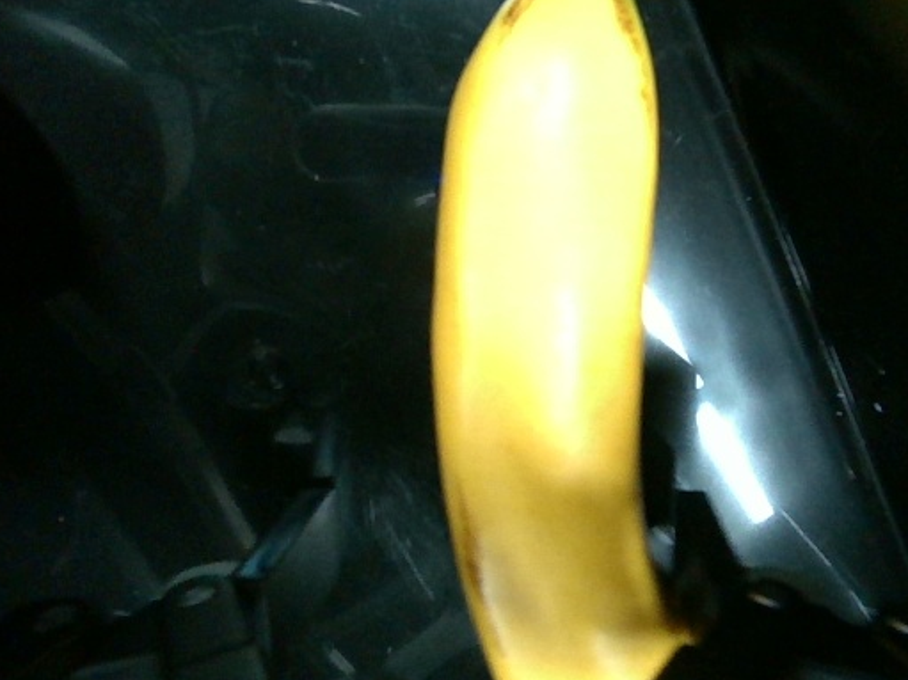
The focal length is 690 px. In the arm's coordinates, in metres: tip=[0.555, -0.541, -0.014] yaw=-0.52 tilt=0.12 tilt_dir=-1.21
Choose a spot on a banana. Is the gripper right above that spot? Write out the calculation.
Banana: pixel (549, 174)
Spot straight below the gripper: (502, 550)
Error right in the image ≈ 0.008 m
Error up in the image ≈ 0.089 m
Image right, in the arm's axes = (cos(yaw), sin(yaw)) = (cos(-0.52), sin(-0.52)) = (0.868, -0.497)
Image up, in the arm's axes = (-sin(yaw), cos(yaw)) = (0.497, 0.868)
Move = error right · image right + error up · image up = 0.008 · (0.868, -0.497) + 0.089 · (0.497, 0.868) = (0.051, 0.073) m
Target = tip + move = (0.555, -0.541) + (0.051, 0.073) = (0.606, -0.468) m
Distance to move = √(0.051² + 0.073²) = 0.089 m
Lined up (within 0.02 m)? 0.089 ≥ 0.02, so no
